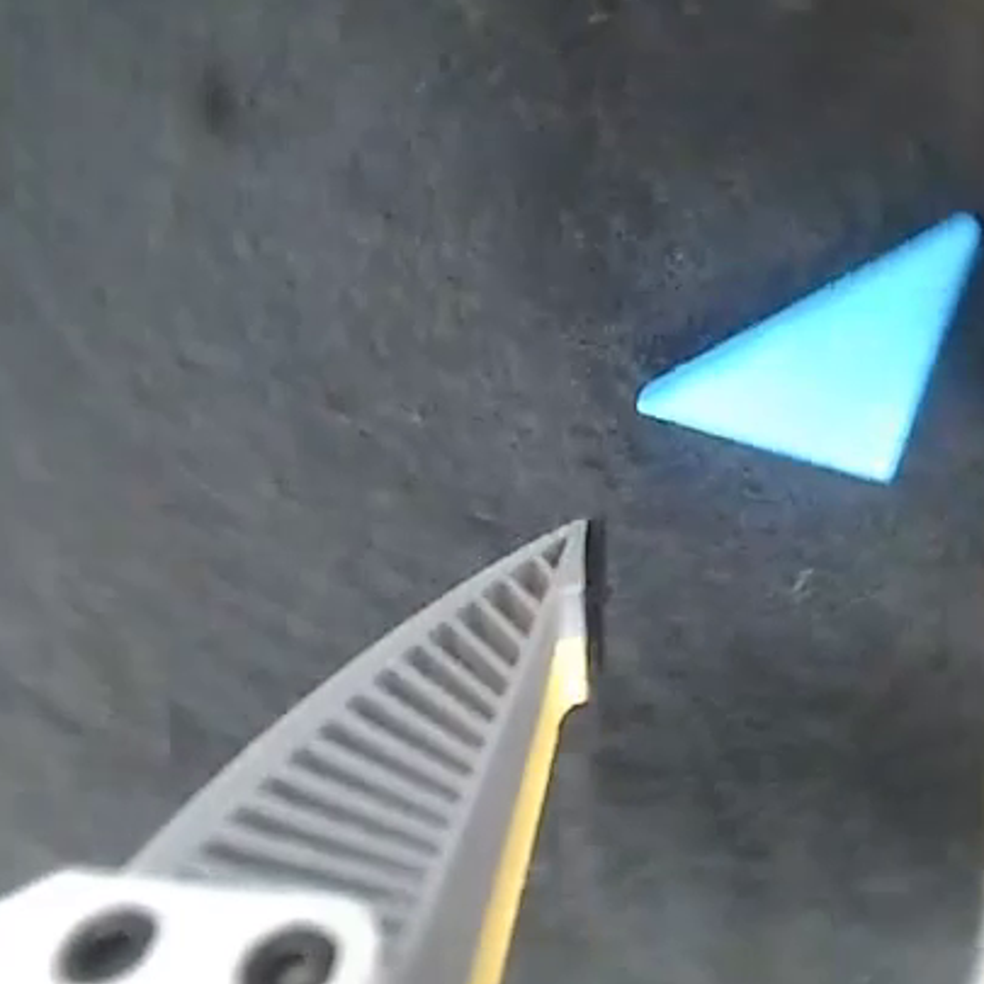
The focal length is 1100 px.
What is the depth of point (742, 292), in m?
0.14
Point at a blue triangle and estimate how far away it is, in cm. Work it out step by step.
Pixel: (832, 360)
Edges: (800, 299), (895, 474)
Span in pixels = √((895 - 800)² + (474 - 299)²) = 199 px
Real span ≈ 2.6 cm
Distance from the camera = focal length × real span / span in pixels = 1100 × 2.6 / 199 = 14.4 cm
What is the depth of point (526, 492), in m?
0.16
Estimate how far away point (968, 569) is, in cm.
15.1
